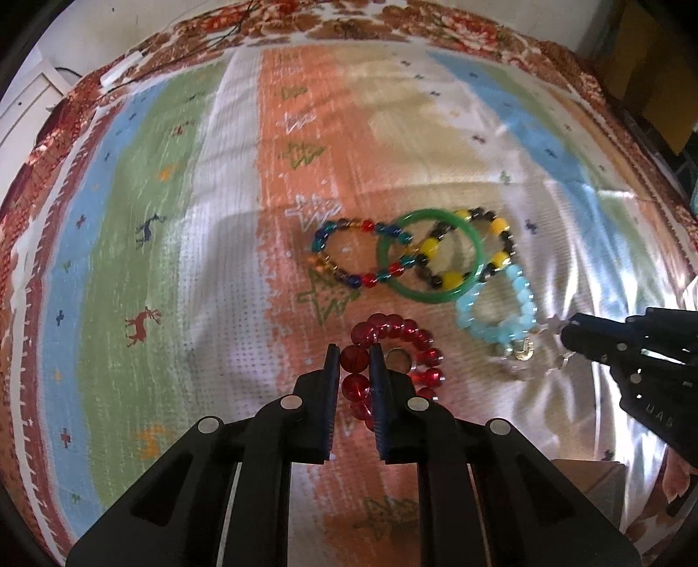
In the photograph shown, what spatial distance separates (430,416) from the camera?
0.229 ft

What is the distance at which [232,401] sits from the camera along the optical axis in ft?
0.445

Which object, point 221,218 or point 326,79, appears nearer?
point 221,218

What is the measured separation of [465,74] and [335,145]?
1.145 feet

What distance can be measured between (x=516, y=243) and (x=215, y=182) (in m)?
0.263

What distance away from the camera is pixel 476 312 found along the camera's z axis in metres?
0.171

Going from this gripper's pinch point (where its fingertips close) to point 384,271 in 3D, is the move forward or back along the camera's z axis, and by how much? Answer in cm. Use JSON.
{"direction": "forward", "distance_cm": 4.0}

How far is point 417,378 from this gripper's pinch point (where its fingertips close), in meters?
0.039

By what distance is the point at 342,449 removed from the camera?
0.433 feet

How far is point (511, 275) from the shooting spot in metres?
0.180

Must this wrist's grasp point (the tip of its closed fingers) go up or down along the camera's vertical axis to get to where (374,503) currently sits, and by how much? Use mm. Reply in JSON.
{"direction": "down", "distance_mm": 92}

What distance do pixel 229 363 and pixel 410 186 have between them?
0.188 meters

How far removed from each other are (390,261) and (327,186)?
8.1cm

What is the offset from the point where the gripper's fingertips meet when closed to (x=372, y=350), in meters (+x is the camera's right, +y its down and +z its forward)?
(0.008, -0.008, -0.019)

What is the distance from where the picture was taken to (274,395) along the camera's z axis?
140mm

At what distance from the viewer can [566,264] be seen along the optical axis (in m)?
0.190

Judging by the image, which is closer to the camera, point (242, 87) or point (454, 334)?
point (454, 334)

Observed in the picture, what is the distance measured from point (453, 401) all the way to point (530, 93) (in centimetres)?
61.5

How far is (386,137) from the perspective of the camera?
0.231 metres

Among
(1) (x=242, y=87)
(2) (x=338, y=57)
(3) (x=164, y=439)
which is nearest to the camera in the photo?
(3) (x=164, y=439)

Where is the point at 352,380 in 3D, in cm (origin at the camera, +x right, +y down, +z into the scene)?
(0.0, 4.2, 11.7)

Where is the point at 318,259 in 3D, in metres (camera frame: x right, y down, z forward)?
(-0.024, -0.019, 0.178)

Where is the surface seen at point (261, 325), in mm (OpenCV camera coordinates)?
(-56, 23, 156)

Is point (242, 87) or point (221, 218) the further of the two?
point (242, 87)

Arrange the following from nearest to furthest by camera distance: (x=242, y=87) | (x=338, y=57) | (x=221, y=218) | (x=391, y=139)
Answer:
(x=221, y=218) → (x=391, y=139) → (x=242, y=87) → (x=338, y=57)

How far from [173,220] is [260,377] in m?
0.148

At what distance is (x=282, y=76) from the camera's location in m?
0.276
